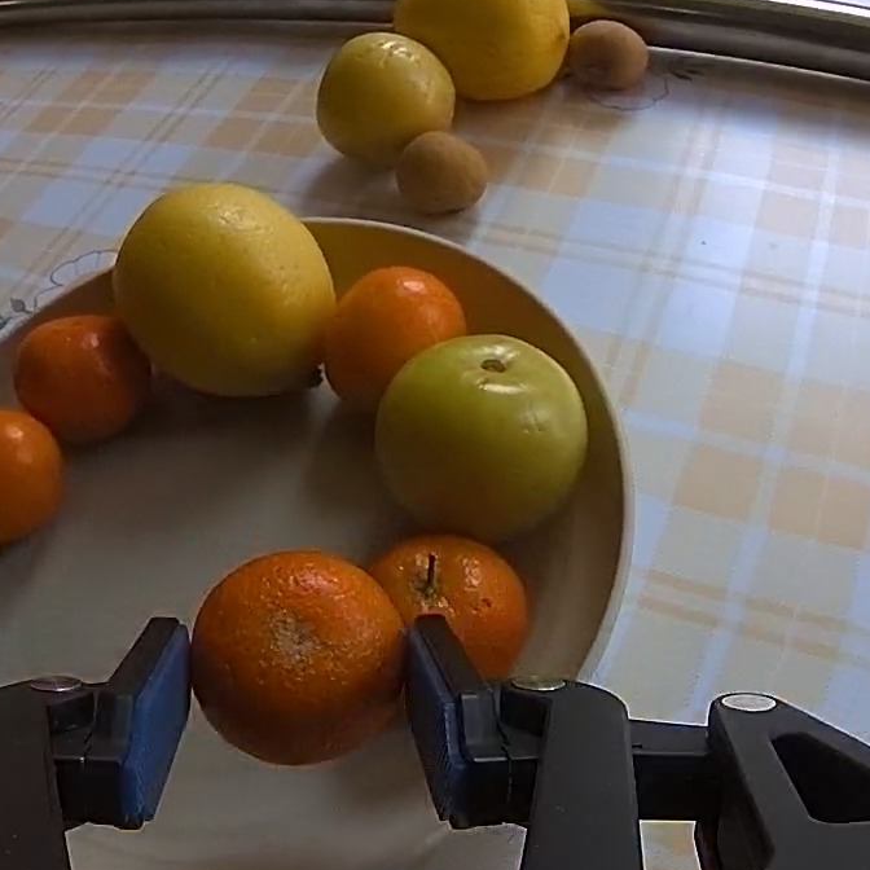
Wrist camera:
### To set a cup at the far left of the pair in the image, next to which object should it go, the mandarin at pixel (294, 640) or the small round brown fruit at pixel (439, 172)?
the mandarin

### Pulled directly away from the camera, would the mandarin at pixel (294, 640) lead the way ahead of the small round brown fruit at pixel (439, 172)?
no

### Which side of the mandarin at pixel (294, 640) is the small round brown fruit at pixel (439, 172) on, right or left?
right

